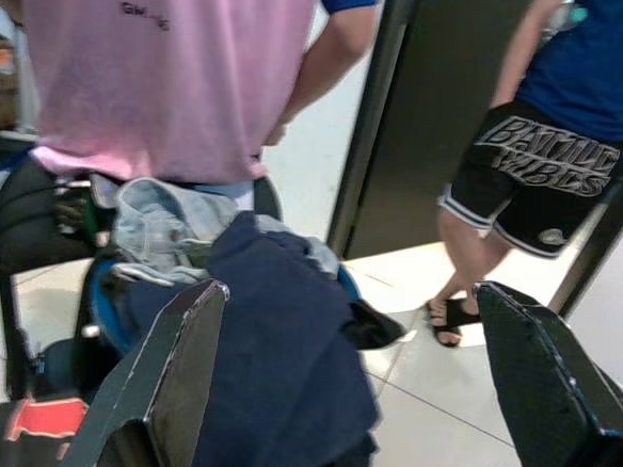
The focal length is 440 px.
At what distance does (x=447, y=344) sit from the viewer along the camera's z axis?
52.47 inches

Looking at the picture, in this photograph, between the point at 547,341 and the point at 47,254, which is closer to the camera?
the point at 547,341

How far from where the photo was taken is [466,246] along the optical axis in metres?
1.163

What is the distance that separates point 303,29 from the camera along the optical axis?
1.874 ft

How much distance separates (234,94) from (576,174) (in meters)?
0.900

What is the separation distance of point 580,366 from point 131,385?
0.257 ft

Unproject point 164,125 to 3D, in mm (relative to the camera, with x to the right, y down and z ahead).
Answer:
(-192, -142, 574)

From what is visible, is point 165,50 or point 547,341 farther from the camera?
point 165,50

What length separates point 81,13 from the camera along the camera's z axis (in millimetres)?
499

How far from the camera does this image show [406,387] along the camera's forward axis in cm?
115.9

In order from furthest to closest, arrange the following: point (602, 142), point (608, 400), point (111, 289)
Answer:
point (602, 142) → point (111, 289) → point (608, 400)

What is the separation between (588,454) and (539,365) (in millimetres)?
17

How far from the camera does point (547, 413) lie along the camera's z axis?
0.077 m

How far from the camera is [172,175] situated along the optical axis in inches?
24.21

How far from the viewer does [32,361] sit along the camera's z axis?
2.293 ft

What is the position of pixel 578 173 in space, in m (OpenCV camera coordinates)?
(0.659, -0.149, 1.053)

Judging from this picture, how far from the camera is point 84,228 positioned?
24.19 inches

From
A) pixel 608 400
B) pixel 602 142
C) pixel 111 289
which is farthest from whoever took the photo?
pixel 602 142

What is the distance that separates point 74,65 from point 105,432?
1.916 feet

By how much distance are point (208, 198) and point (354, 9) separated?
0.310 metres

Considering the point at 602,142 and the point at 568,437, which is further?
the point at 602,142

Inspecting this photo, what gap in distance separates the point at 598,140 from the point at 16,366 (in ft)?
4.182

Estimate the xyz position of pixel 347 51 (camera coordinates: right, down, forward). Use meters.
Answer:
(0.048, -0.244, 0.582)
